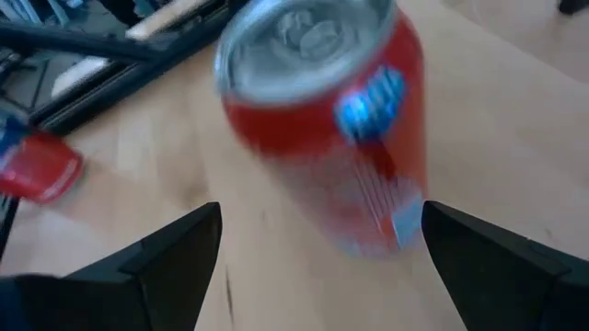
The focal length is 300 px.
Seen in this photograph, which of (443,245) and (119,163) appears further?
(119,163)

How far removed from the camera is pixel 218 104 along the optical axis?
0.967 feet

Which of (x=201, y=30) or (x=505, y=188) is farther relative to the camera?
(x=201, y=30)

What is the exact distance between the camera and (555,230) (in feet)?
0.45

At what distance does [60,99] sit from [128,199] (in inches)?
9.62

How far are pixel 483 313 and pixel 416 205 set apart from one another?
0.06 m

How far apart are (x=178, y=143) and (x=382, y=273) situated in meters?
0.22

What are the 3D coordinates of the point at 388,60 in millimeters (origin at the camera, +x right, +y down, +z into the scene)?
(26, -29, 83)

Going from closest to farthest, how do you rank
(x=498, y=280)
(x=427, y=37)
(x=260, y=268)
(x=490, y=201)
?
(x=498, y=280)
(x=490, y=201)
(x=260, y=268)
(x=427, y=37)

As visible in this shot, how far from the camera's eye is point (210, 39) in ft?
1.19

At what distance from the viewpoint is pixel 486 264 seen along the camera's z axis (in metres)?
0.07

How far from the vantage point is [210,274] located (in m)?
0.09

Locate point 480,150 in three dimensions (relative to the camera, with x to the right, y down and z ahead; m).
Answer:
(0.106, -0.008, 0.171)

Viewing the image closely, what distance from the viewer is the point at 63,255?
266 mm

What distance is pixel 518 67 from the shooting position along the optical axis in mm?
189

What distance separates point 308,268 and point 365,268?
3.3 cm

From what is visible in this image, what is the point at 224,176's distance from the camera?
0.785 feet

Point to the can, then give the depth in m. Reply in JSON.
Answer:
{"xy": [322, 119], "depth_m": 0.084}
